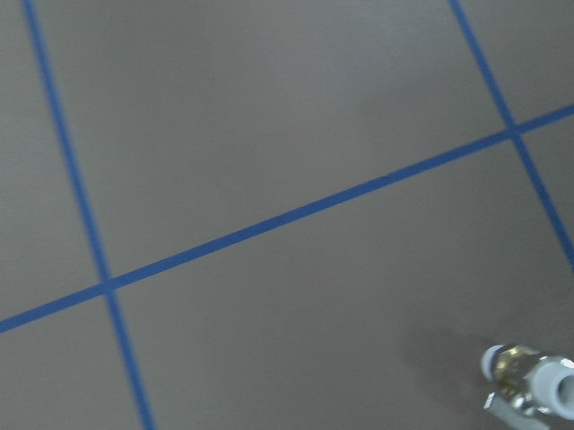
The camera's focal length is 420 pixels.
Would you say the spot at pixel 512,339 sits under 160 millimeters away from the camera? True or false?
False
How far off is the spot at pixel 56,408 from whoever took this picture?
Approximately 32.0 centimeters.
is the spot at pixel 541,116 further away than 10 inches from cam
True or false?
True
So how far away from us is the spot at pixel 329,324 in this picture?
I'd say 34.3 centimeters.
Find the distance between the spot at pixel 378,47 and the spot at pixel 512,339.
27.9 centimeters or so.
